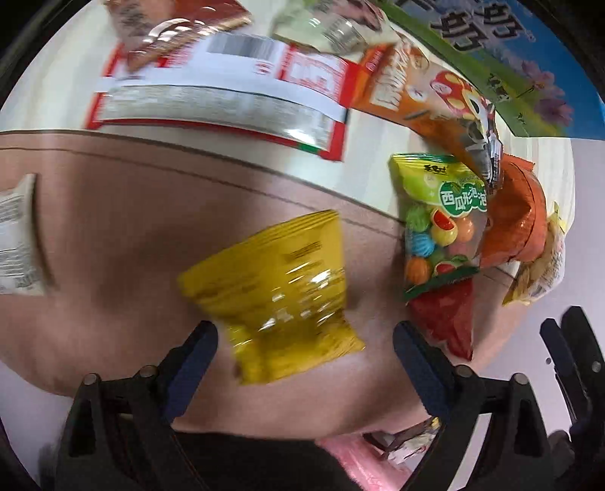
From where this photo was taken, how far away is pixel (115, 153)? [meters] Answer: Estimated at 0.079 m.
